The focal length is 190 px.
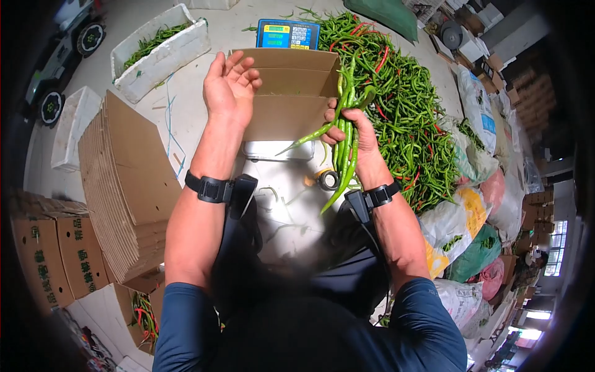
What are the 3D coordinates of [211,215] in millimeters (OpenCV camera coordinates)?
(-129, 59, 257)

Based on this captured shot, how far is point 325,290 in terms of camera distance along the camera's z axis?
16.79 inches

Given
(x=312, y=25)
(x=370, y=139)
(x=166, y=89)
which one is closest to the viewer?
(x=370, y=139)

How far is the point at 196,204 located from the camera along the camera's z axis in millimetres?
244

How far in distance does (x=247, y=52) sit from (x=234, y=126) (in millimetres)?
671

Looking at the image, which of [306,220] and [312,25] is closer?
[312,25]

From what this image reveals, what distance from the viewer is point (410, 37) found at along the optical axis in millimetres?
1210

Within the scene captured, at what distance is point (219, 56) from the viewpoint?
0.757 ft

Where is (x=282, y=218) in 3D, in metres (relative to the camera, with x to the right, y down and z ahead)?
(-0.072, 0.193, 0.838)

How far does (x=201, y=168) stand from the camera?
0.806 feet

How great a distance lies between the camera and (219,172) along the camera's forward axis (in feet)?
0.853

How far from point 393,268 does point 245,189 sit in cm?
33.1

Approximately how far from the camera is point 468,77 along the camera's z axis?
1118 mm

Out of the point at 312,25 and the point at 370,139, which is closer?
the point at 370,139

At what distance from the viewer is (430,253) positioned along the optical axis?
2.128ft

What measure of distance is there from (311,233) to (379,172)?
0.548 metres

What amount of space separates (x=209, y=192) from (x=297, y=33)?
2.207 ft

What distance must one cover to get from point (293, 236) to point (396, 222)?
1.916 ft

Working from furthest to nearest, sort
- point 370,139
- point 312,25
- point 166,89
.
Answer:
point 166,89 → point 312,25 → point 370,139

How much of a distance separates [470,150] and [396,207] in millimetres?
1021

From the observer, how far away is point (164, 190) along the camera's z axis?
0.584 m

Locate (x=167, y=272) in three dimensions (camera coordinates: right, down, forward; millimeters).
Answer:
(-205, 151, 217)
